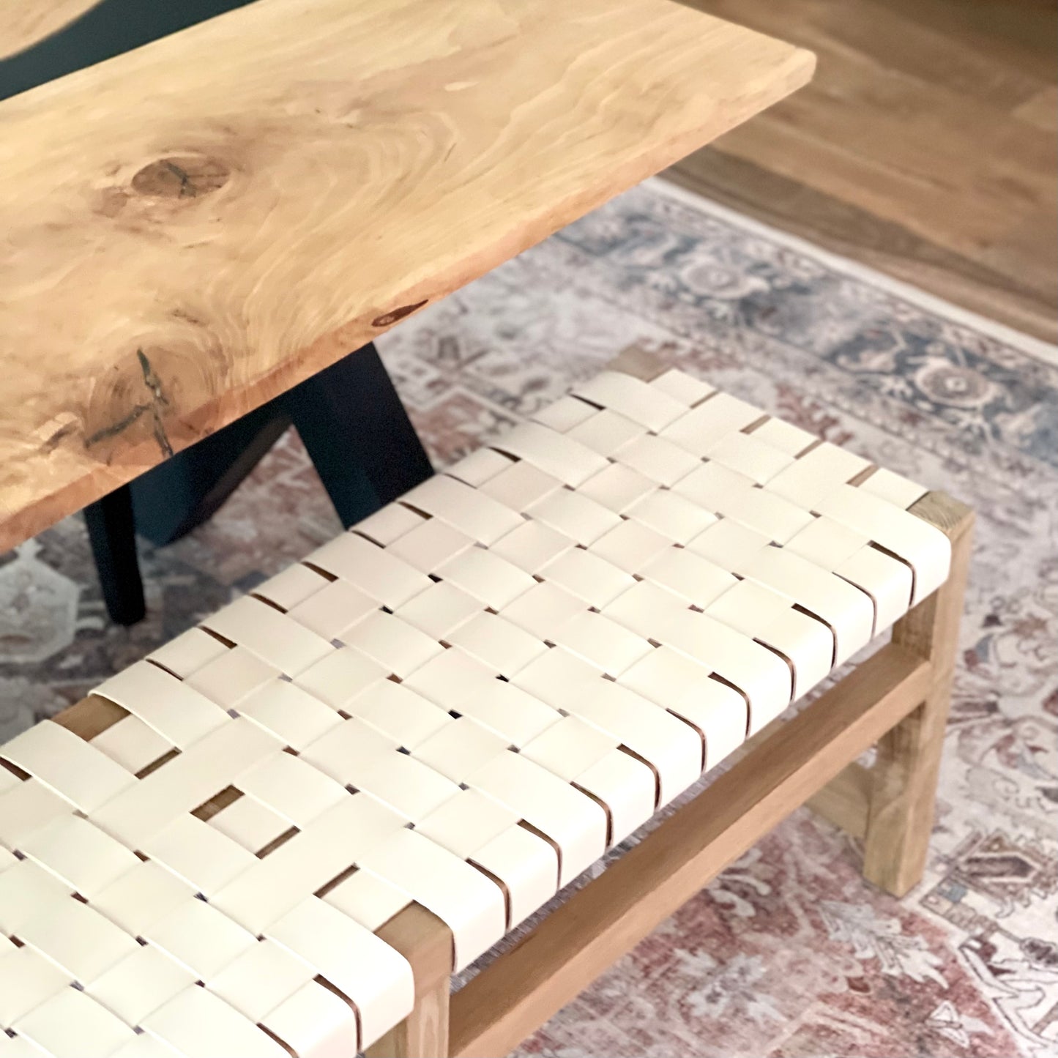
(1) What's the 3D distance the black metal table leg seen at (356,434) to the bench leg seen at (920,725)?
Solution: 0.62 m
(2) The dark crack in wood seen at (156,402) is how far from the camera?
Solution: 1.76 m
(3) Compare the black metal table leg seen at (356,434) with the knot in wood seen at (181,177): which one is closer to the camera?
Solution: the knot in wood
(4) Which is at a greater distance from the camera, the surface at (654,596) or the surface at (6,620)?
Solution: the surface at (6,620)
(5) how far between the surface at (433,115) and the knot in wood seen at (181,177)
Solution: 0.23 m
